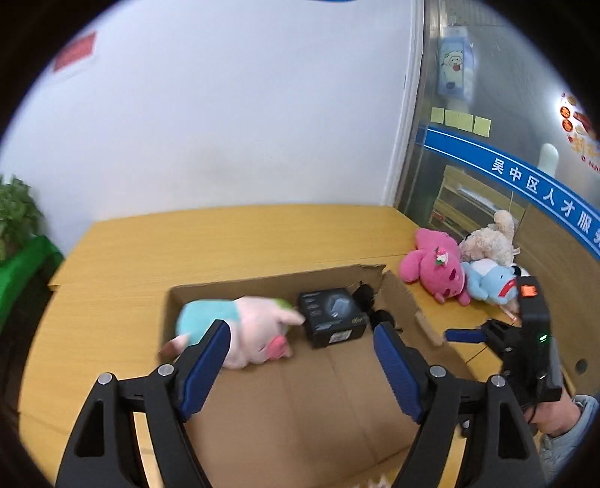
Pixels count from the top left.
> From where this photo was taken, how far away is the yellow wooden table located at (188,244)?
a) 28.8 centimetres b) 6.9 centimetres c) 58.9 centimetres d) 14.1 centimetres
c
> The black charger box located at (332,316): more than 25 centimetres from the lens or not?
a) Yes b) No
a
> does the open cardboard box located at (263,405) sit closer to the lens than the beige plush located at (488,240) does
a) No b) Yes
b
